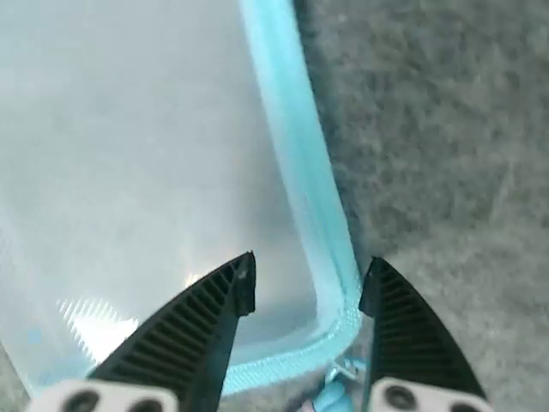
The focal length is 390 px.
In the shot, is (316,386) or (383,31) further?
(316,386)

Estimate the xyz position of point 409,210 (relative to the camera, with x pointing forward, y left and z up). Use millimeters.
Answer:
(127, -42, -1)

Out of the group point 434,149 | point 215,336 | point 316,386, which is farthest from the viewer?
point 316,386

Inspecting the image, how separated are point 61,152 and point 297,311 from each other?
103 millimetres

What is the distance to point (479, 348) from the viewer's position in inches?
5.29

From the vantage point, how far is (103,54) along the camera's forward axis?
13.0 cm

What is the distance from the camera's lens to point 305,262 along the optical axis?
13.6cm

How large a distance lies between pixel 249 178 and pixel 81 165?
0.203 feet

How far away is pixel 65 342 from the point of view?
159mm

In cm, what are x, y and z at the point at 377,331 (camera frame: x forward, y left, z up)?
(9.5, -2.3, -3.1)

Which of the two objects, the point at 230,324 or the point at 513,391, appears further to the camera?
the point at 513,391

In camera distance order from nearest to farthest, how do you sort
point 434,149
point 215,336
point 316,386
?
point 215,336 < point 434,149 < point 316,386

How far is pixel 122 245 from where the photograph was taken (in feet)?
0.47

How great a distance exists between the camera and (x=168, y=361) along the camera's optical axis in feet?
0.28

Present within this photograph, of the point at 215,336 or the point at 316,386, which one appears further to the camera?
the point at 316,386

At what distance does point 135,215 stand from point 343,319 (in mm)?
84

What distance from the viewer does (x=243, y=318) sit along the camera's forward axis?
0.14 metres

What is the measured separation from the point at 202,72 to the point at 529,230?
4.60 inches

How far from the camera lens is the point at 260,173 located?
0.13 meters

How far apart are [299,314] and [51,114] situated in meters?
0.11

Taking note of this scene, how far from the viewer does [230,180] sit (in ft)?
0.44

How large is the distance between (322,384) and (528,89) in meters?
0.12

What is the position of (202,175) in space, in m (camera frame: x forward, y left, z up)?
(0.135, 0.028, 0.011)
